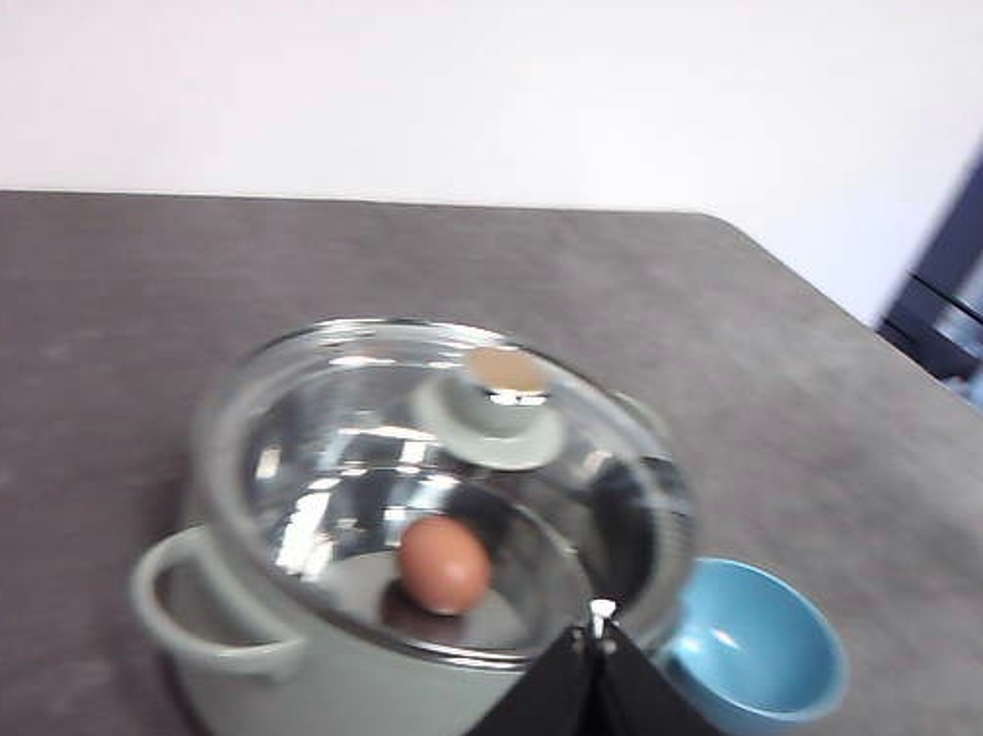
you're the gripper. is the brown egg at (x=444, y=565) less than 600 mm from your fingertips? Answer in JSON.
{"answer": true}
